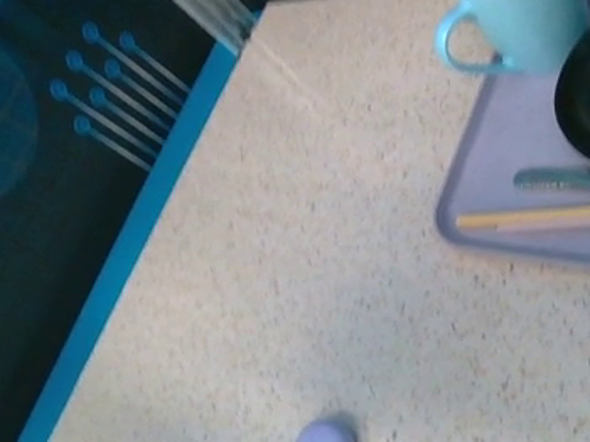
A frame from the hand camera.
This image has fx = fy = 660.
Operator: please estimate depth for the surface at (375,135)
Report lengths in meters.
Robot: 0.595
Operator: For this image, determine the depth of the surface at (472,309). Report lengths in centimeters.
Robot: 44.8
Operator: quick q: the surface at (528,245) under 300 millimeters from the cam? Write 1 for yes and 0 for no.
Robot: 0
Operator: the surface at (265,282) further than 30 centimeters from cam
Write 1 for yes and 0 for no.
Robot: 1
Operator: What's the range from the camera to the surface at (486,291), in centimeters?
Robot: 44.8
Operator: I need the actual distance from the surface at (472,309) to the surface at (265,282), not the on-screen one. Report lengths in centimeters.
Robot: 21.1
